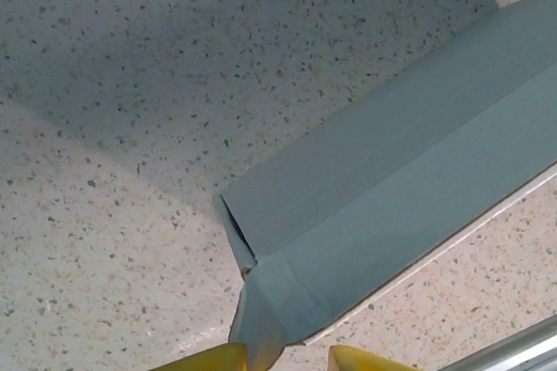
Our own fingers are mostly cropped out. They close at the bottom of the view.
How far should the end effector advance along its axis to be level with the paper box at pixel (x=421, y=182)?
It's 0.042 meters.
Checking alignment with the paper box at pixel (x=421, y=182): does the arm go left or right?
Pretty sure it's right.
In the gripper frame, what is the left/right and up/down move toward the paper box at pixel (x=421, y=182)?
It's 0.037 meters right and 0.028 meters up in the gripper's frame.
